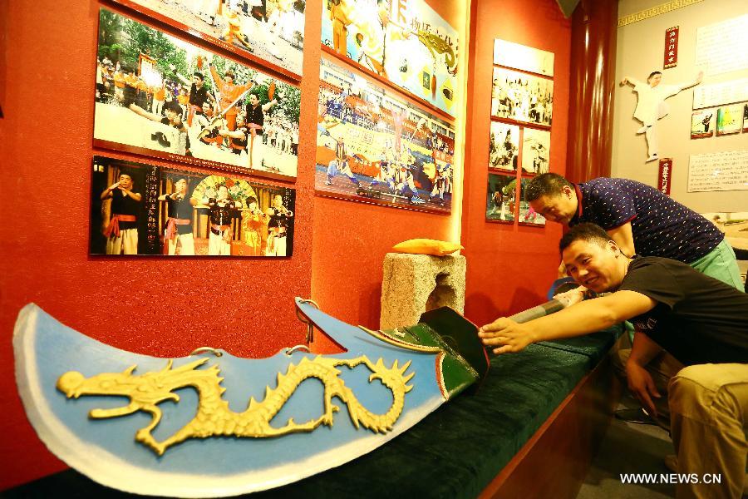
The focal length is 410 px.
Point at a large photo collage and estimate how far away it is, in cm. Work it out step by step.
Position in the image: (519, 130)
Edges: (510, 222), (525, 46)
Apparent size = √((525 − 510)² + (222 − 46)²) = 177 px
True size ≈ 116.8 cm
Distance = focal length × true size / apparent size = 410 × 116.8 / 177 = 270.6 cm
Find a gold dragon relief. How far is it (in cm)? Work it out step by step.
Position in the image: (256, 410)
Edges: (59, 390), (410, 387)
Apparent size = √((410 − 59)² + (390 − 387)²) = 351 px
True size ≈ 66.8 cm
Distance = focal length × true size / apparent size = 410 × 66.8 / 351 = 78.0 cm
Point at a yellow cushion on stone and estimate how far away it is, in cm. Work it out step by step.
Position in the image: (426, 247)
Edges: (392, 246), (464, 248)
Apparent size = √((464 − 392)² + (248 − 246)²) = 72 px
True size ≈ 35.4 cm
Distance = focal length × true size / apparent size = 410 × 35.4 / 72 = 201.6 cm
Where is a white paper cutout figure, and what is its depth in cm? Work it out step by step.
Position in the image: (654, 105)
Edges: (647, 160), (661, 73)
Apparent size = √((661 − 647)² + (160 − 73)²) = 88 px
True size ≈ 62.5 cm
Distance = focal length × true size / apparent size = 410 × 62.5 / 88 = 291.2 cm
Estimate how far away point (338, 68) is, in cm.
197.4
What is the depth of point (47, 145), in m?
1.158
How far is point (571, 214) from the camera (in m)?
1.800
